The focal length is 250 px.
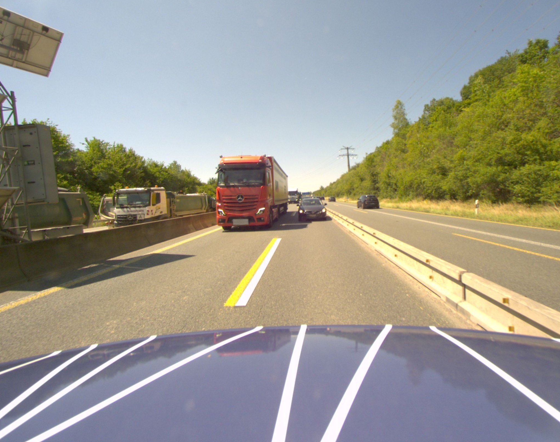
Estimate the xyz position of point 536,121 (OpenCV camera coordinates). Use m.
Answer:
(17.01, -6.56, 14.48)

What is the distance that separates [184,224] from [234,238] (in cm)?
321

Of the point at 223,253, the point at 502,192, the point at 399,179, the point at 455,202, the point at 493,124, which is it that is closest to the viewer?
the point at 223,253

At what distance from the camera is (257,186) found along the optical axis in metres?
11.8

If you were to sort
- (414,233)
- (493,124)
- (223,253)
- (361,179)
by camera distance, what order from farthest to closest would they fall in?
(361,179), (493,124), (414,233), (223,253)

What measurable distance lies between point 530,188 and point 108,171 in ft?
167

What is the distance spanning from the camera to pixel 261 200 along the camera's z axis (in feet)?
38.9

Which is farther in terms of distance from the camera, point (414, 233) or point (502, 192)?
point (502, 192)

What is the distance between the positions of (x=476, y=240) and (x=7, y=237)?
1315cm

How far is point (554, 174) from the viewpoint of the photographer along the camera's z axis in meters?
11.7

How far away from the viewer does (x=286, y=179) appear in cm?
2515

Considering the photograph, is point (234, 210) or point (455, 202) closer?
point (234, 210)

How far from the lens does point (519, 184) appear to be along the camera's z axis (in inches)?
520

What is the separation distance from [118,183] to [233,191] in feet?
122

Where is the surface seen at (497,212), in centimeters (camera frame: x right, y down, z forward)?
(1229, -48, 1298)

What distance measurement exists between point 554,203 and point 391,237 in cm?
984

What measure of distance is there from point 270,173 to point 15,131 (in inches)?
361

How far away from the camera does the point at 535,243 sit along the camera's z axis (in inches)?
270

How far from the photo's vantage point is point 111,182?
146 ft

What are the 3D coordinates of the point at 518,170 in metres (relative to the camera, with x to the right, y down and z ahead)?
(14.19, -2.96, 13.32)

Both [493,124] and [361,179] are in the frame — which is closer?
[493,124]

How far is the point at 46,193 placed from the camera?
7.17m

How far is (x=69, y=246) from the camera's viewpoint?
6917 mm
